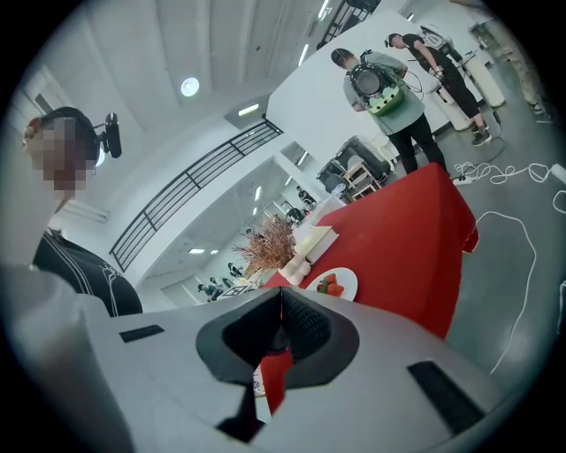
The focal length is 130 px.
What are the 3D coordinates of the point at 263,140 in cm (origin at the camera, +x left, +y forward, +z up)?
(59.8, 373.0, 257.8)

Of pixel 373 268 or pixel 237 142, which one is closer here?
pixel 373 268

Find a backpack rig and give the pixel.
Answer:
(382,87)

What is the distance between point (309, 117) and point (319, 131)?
0.446m

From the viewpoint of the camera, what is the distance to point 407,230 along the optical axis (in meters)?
0.222

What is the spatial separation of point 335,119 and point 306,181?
167.6 cm

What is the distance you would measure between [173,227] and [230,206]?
1.783 m

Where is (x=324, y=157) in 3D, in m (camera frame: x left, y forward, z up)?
(-1.133, 3.409, 1.819)

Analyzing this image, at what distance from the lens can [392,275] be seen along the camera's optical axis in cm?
18.4

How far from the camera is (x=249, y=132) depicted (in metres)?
3.642

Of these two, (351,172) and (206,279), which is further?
(206,279)

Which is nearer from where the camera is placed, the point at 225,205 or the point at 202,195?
the point at 202,195

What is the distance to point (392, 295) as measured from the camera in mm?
156

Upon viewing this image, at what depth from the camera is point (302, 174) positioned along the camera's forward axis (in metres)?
3.540

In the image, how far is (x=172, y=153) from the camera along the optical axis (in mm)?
2804

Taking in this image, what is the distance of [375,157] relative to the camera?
2104mm

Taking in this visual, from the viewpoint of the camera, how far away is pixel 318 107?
240.8 cm

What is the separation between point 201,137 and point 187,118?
81.5 cm
